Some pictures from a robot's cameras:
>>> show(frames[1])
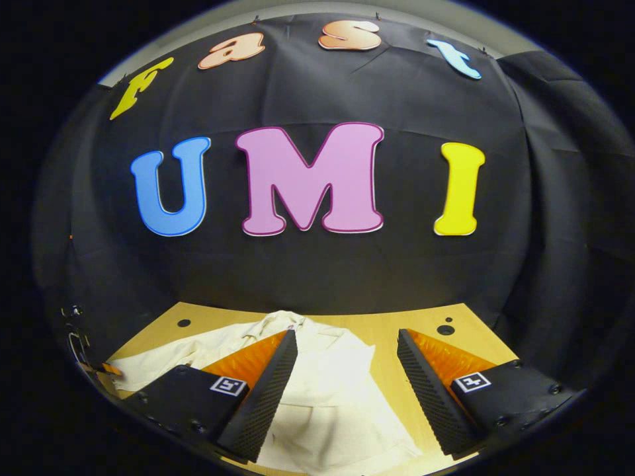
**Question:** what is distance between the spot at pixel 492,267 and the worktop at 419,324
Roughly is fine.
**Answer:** about 360 mm

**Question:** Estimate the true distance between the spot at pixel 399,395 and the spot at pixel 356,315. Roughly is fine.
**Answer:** about 363 mm

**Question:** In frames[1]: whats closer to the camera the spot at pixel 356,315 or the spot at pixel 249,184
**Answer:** the spot at pixel 249,184

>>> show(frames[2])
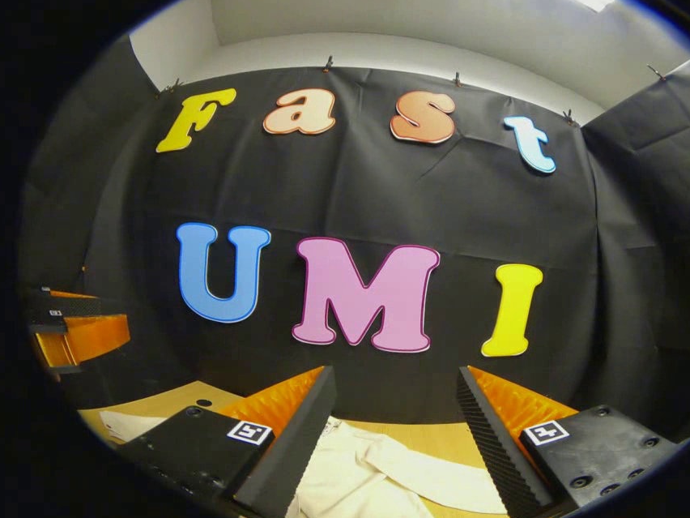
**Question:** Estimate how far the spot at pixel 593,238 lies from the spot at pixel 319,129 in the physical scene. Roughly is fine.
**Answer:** about 1041 mm

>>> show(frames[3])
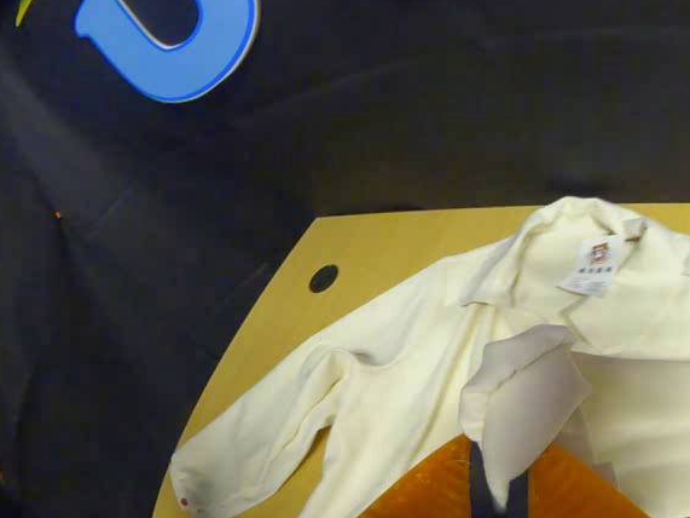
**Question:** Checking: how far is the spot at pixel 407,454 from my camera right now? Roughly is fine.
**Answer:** about 302 mm

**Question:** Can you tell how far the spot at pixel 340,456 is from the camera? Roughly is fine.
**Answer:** about 333 mm

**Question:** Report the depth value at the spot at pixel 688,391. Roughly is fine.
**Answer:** about 160 mm

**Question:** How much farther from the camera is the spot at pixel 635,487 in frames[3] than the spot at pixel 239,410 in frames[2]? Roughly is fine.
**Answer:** 53 mm

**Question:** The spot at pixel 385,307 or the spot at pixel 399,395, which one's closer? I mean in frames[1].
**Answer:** the spot at pixel 399,395

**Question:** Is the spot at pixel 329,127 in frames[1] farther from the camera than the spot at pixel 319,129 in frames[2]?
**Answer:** no

